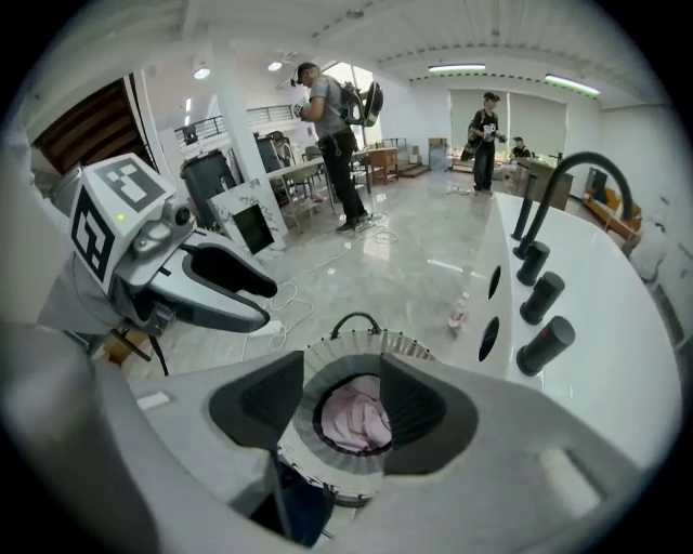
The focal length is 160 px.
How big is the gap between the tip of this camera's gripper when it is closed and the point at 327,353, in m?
0.40

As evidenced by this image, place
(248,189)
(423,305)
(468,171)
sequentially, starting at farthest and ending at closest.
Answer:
(468,171), (248,189), (423,305)

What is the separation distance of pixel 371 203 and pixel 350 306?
194.9 cm

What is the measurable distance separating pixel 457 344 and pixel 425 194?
261.4 centimetres

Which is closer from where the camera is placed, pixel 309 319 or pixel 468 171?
pixel 309 319

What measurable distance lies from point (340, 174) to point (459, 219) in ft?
4.68

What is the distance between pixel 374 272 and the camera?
4.027 ft

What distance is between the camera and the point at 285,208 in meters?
2.21

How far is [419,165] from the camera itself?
413.8 cm

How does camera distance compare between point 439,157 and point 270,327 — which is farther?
point 439,157

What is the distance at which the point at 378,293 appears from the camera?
3.474 feet

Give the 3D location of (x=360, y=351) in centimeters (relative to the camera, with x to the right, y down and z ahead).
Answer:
(5.6, 24.6, 48.4)

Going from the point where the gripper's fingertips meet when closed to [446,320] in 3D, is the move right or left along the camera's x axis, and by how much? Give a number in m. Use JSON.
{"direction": "right", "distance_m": 0.590}

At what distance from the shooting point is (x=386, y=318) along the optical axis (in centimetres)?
90.6

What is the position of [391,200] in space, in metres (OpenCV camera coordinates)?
(0.775, -1.147, 2.396)

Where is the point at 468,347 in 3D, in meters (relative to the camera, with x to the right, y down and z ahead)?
(0.406, 0.241, 0.422)

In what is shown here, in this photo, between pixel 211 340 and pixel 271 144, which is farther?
pixel 271 144

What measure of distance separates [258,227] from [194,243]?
1.53 m

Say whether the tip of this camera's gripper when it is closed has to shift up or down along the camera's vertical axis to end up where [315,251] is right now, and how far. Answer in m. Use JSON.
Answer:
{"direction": "up", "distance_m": 0.272}

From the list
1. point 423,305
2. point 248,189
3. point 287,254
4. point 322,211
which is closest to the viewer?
point 423,305

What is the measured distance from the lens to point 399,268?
1200mm

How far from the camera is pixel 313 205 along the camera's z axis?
2.13 metres

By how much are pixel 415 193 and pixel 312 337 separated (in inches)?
110.36

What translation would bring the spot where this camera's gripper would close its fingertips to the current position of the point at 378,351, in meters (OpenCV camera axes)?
(0.118, 0.188, 0.363)

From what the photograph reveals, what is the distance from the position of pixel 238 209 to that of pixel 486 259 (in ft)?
5.75

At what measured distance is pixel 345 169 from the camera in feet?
4.66

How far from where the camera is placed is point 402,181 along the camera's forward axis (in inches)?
130.65
